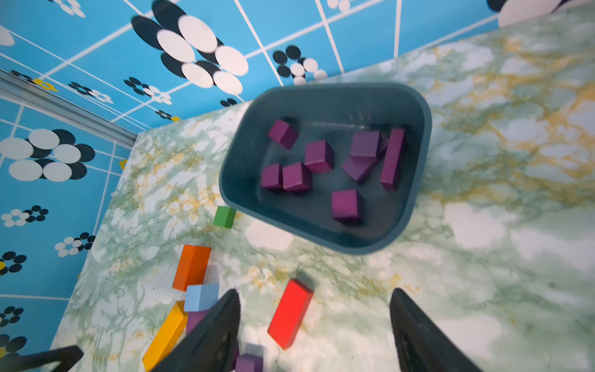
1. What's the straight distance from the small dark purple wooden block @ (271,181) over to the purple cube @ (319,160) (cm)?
It comes to 7.2 cm.
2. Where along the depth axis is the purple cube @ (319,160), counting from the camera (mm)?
259 mm, roughly.
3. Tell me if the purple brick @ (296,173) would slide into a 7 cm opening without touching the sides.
Yes.
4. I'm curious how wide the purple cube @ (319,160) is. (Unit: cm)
Probably around 3.8 cm.
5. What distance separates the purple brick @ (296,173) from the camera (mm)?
Somewhere near 268 mm.
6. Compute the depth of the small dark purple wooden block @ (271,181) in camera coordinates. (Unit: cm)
Estimated at 28.3 cm.
